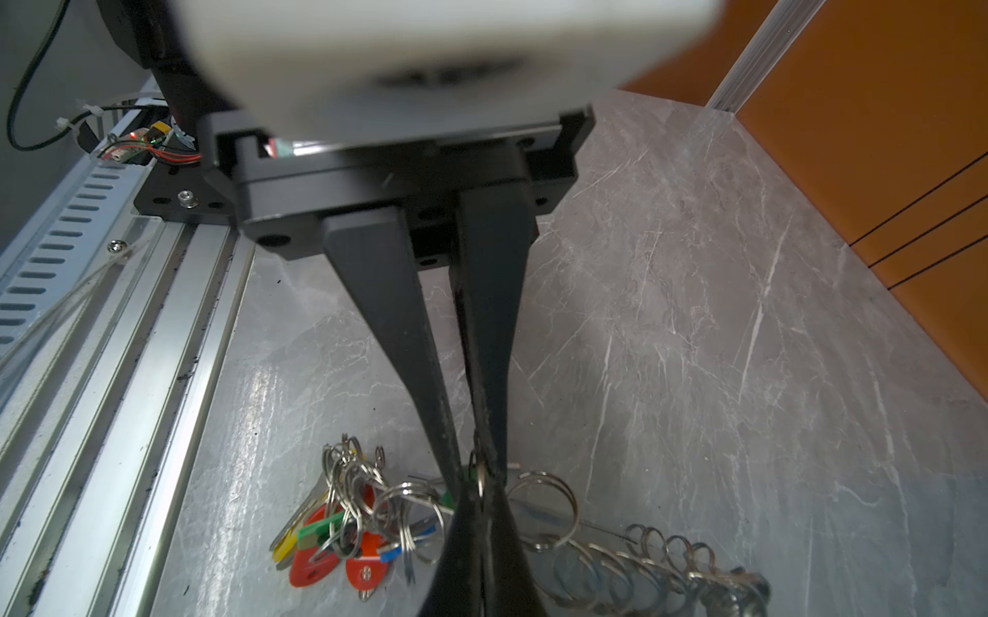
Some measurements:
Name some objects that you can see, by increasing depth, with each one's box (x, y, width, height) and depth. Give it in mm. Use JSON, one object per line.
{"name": "red key tag", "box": [289, 506, 51, 82], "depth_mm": 162}
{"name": "green key tag", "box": [297, 511, 46, 40], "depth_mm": 162}
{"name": "red key tag", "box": [346, 532, 43, 68], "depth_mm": 164}

